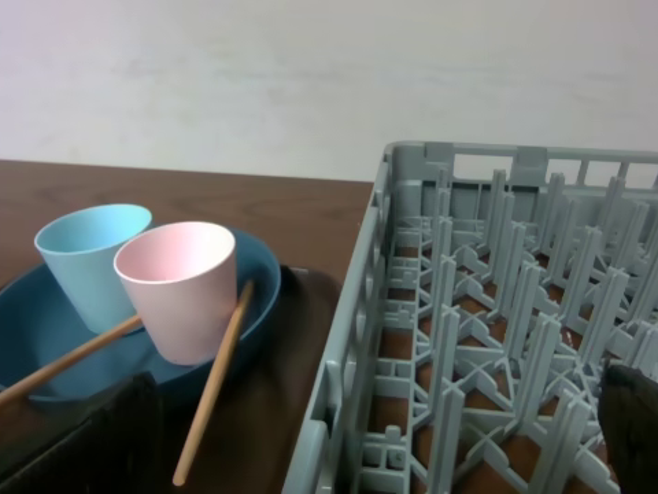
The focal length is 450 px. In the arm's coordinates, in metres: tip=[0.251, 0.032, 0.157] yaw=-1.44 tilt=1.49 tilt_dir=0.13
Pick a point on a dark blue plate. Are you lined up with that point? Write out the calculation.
Dark blue plate: at (28, 330)
Where the gripper would land if lowered straight down: below the image
Gap right in the image ~ -0.253 m
Gap up in the image ~ 0.183 m
Image right, in the arm's axes = (cos(yaw), sin(yaw)) = (cos(-1.44), sin(-1.44)) = (0.130, -0.991)
Image up, in the arm's axes = (-sin(yaw), cos(yaw)) = (0.991, 0.130)
Move = gap right * image right + gap up * image up = -0.253 * (0.130, -0.991) + 0.183 * (0.991, 0.130) = (0.148, 0.275) m
Target = tip + move = (0.251, 0.032) + (0.148, 0.275) = (0.399, 0.307) m
Length of the move = sqrt(0.148**2 + 0.275**2) = 0.312 m
Lined up (within 0.02 m)? 0.312 >= 0.02, so no
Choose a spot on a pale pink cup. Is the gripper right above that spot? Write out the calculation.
Pale pink cup: at (177, 261)
Where the gripper would land if lowered straight down: below the image
Gap right in the image ~ -0.146 m
Gap up in the image ~ 0.214 m
Image right, in the arm's axes = (cos(yaw), sin(yaw)) = (cos(-1.44), sin(-1.44)) = (0.130, -0.991)
Image up, in the arm's axes = (-sin(yaw), cos(yaw)) = (0.991, 0.130)
Move = gap right * image right + gap up * image up = -0.146 * (0.130, -0.991) + 0.214 * (0.991, 0.130) = (0.193, 0.173) m
Target = tip + move = (0.251, 0.032) + (0.193, 0.173) = (0.444, 0.205) m
Length of the move = sqrt(0.193**2 + 0.173**2) = 0.259 m
Lined up (within 0.02 m)? 0.259 >= 0.02, so no
